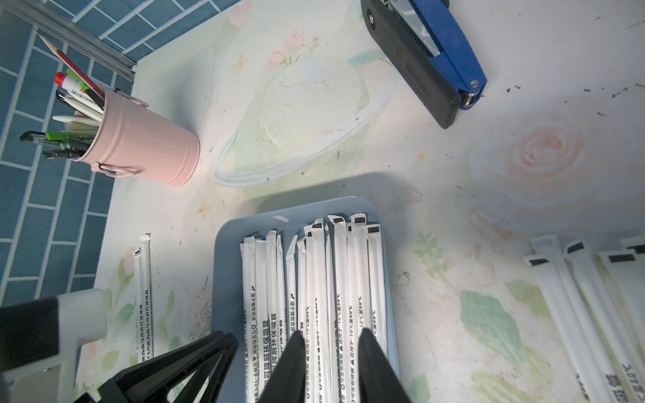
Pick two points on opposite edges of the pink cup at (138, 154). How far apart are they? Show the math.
Real span ~ 8.7 cm
Endpoints: (128, 176), (157, 114)
Span in pixels = sqrt((157 - 128)**2 + (176 - 114)**2) = 68 px
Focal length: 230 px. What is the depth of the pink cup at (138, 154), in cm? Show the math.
Depth = focal length * real span / span in pixels = 230 * 8.7 / 68 = 29.4 cm
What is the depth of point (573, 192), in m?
0.17
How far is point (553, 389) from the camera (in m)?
0.15
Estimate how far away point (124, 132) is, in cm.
27.5
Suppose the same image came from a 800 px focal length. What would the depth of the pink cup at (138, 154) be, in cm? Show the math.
Depth = focal length * real span / span in pixels = 800 * 8.7 / 68 = 102.4 cm
